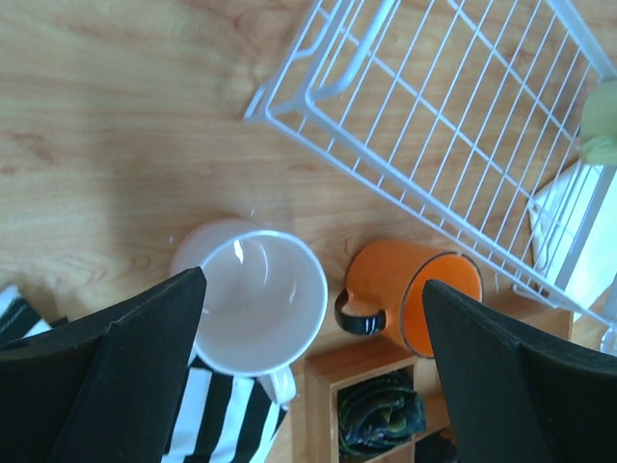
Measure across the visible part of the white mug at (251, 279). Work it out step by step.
Physical span ≈ 8.5 cm
Edges: (218, 370), (270, 229)
Apparent span = sqrt((270 - 218)^2 + (370 - 229)^2) = 150 px
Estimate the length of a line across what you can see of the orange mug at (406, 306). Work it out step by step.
Physical span ≈ 7.9 cm
Edges: (395, 342), (426, 246)
Apparent span = sqrt((426 - 395)^2 + (342 - 246)^2) = 101 px
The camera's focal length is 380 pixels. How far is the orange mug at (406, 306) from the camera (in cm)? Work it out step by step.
Distance = focal length * physical span / apparent span = 380 * 7.9 / 101 = 29.7 cm
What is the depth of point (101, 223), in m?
0.25
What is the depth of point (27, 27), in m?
0.22
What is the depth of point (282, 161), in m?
0.30
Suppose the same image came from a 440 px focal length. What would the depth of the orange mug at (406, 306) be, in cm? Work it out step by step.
Distance = focal length * physical span / apparent span = 440 * 7.9 / 101 = 34.4 cm
